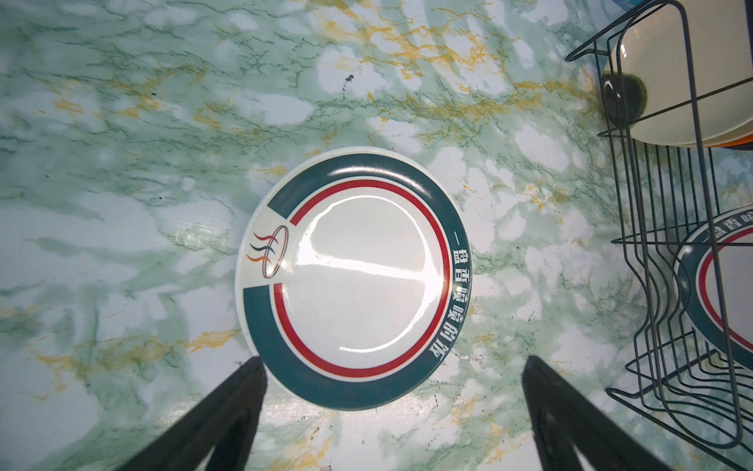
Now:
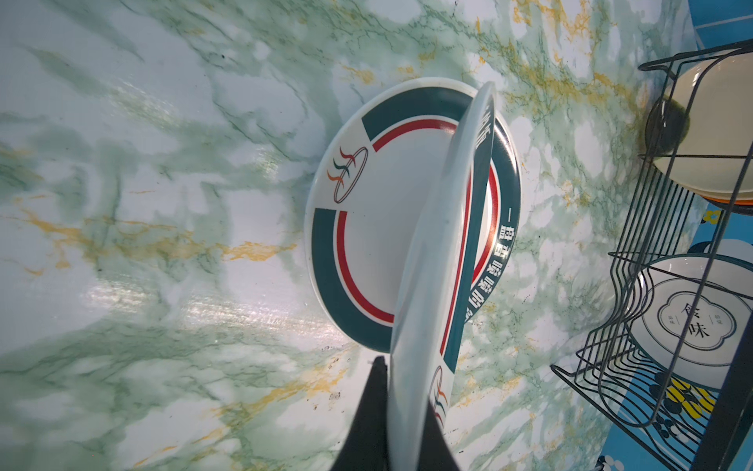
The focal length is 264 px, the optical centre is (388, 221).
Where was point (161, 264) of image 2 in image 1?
[135, 369]
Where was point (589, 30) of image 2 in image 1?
[489, 54]
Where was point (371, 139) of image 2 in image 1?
[286, 217]
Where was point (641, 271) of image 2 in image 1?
[681, 249]
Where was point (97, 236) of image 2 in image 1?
[84, 358]
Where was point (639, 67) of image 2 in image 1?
[566, 59]
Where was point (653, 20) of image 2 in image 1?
[562, 18]
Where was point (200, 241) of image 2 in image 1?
[164, 342]
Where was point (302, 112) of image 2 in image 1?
[230, 215]
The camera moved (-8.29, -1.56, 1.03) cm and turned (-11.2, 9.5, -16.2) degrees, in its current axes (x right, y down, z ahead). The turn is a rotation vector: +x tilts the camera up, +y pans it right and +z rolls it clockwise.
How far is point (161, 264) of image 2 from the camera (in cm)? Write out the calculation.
Same point in image 1: (135, 369)
Lens distortion: small, but non-square pixels can throw off triangulation
Depth by eye ≈ 13.4 cm
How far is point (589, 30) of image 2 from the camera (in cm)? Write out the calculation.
Same point in image 1: (489, 54)
Lens distortion: small, but non-square pixels can throw off triangulation
Depth by eye ≈ 26.1 cm
